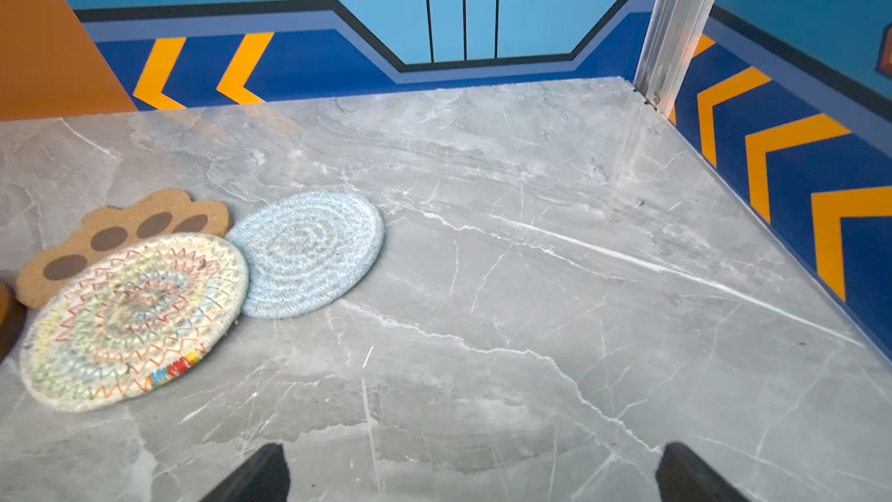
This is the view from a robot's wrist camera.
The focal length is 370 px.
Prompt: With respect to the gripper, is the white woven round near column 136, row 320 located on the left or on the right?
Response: The white woven round near column 136, row 320 lies to the gripper's left.

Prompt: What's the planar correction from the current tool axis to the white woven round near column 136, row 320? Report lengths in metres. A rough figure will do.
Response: To line the gripper up with the white woven round near column 136, row 320 in its own frame, it should move 0.19 m left and 0.04 m down.

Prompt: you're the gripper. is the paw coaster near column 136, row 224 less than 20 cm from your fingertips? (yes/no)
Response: no

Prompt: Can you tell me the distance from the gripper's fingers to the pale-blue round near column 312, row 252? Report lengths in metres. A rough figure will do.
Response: From the fingertips, the distance to the pale-blue round near column 312, row 252 comes to 0.19 m.

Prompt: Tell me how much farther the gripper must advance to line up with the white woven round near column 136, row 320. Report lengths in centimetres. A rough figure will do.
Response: In the pointing direction, the distance still to close between the jaws and the white woven round near column 136, row 320 is 11 cm.

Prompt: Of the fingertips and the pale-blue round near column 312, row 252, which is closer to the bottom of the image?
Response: The fingertips are nearer the bottom of the image than the pale-blue round near column 312, row 252.

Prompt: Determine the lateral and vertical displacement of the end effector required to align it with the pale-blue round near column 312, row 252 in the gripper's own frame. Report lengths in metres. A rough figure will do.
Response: Aligning the claw with the pale-blue round near column 312, row 252 in the gripper frame takes 0.11 m left and 0.02 m down.

